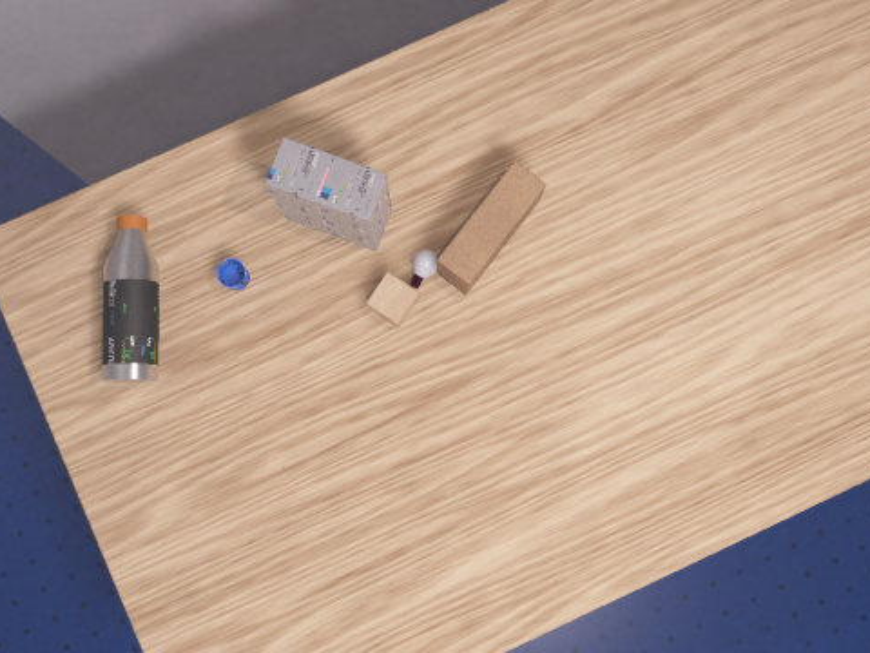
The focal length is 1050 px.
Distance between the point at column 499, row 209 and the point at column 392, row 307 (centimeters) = 14.5
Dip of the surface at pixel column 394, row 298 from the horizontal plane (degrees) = 0
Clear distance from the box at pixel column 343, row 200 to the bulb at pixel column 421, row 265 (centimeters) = 4.0
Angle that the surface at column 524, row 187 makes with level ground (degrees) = 0
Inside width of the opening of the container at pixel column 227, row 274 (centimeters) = 2.8
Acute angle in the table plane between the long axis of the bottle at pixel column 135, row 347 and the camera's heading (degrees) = 4
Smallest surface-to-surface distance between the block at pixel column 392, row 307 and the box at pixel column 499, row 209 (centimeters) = 3.1
